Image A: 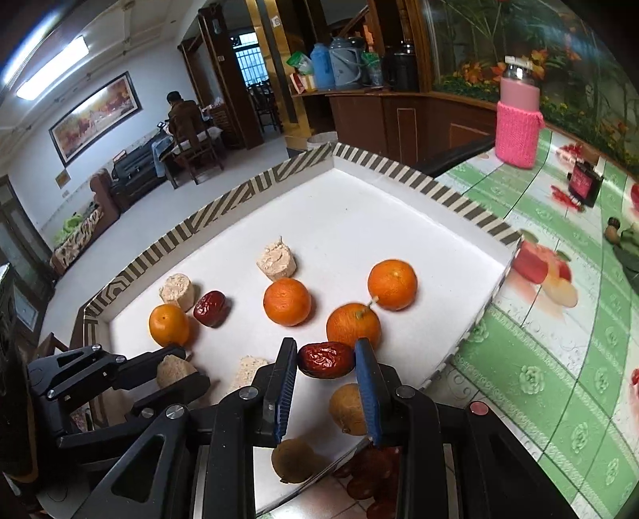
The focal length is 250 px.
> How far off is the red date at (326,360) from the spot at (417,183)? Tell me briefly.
My estimate is 175mm.
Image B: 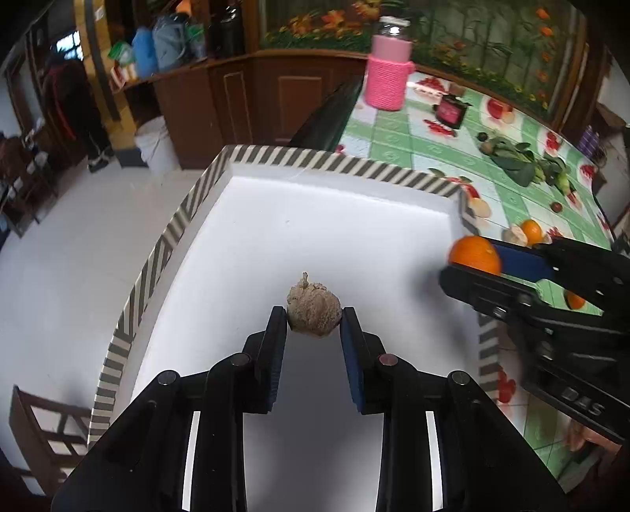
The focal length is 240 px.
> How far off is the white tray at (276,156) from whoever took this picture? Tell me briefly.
Its depth is about 208mm.
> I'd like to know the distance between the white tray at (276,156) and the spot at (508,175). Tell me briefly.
About 370mm.
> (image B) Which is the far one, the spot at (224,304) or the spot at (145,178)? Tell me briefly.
That would be the spot at (145,178).
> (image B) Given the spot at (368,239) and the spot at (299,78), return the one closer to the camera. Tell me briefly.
The nearer one is the spot at (368,239).
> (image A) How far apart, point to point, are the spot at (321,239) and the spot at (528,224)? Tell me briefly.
My estimate is 225mm.
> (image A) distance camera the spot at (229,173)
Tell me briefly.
That's 2584mm.
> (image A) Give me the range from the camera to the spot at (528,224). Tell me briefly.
190mm or so.
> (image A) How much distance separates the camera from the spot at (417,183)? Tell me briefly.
It's roughly 197mm from the lens.
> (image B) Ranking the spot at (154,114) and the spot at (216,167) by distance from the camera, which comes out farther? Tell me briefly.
I'd go with the spot at (154,114).
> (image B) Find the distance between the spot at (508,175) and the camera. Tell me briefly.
It's roughly 288mm from the lens.
